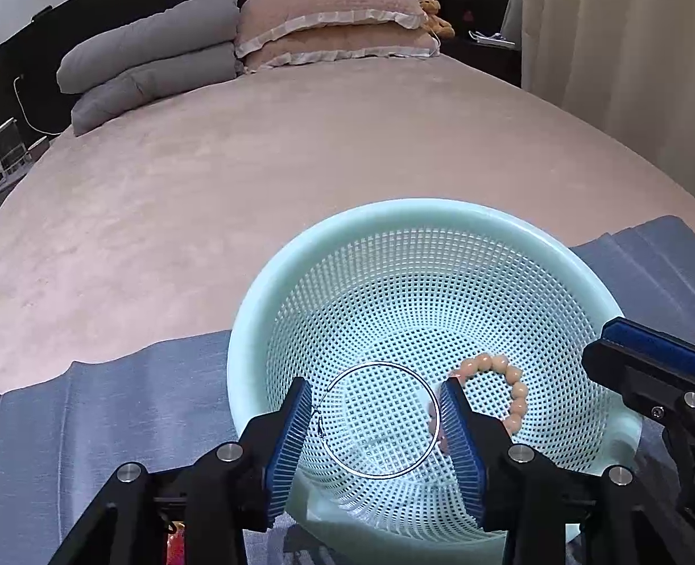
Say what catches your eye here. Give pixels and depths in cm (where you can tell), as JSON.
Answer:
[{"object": "blue cloth", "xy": [90, 429], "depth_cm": 17.8}, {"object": "mint-green mesh basket", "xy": [375, 247]}, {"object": "wooden bead bracelet", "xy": [511, 384]}, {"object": "thin silver hoop", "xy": [375, 365]}]

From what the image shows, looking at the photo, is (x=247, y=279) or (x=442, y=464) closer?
(x=442, y=464)

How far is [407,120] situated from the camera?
1.673 ft

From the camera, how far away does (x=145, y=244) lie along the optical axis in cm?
32.2

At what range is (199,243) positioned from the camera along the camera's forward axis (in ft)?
1.02

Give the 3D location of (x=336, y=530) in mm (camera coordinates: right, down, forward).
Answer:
(-5, 84, 98)

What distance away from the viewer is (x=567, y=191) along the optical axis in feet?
1.18

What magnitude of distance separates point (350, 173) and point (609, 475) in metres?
0.38

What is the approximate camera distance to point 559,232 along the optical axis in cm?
30.3

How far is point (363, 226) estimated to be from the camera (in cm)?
20.2

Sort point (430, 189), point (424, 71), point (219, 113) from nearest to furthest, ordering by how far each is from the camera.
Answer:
point (430, 189) → point (219, 113) → point (424, 71)

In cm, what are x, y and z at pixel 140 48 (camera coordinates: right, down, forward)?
(-62.9, -69.7, 73.0)

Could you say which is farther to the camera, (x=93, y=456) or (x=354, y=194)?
(x=354, y=194)

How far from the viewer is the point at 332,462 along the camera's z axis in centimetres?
17.0

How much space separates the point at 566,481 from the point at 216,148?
547mm

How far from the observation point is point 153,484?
0.215 ft

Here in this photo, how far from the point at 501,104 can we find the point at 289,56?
705mm

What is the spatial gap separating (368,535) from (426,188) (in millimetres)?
331
